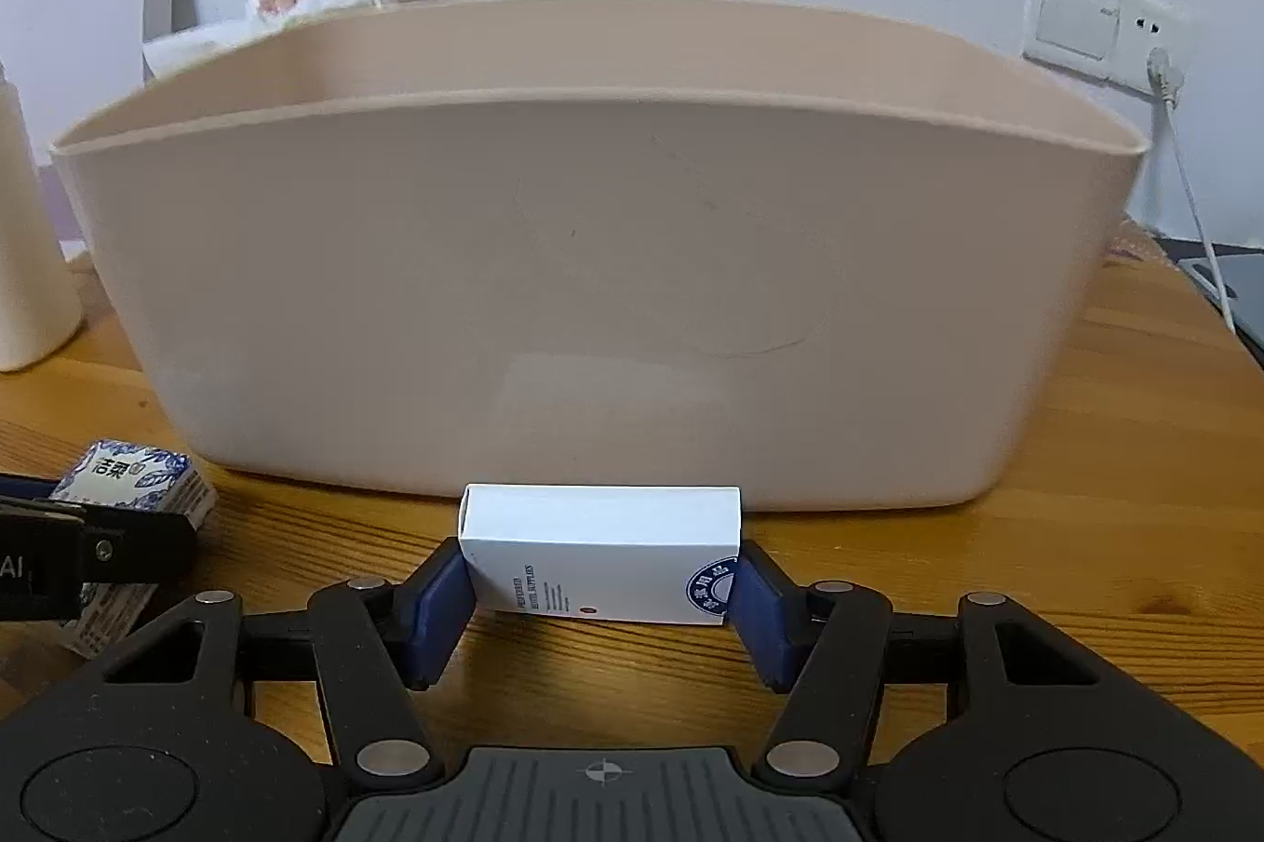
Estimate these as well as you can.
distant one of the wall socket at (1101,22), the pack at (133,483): wall socket
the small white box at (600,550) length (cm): 5.1
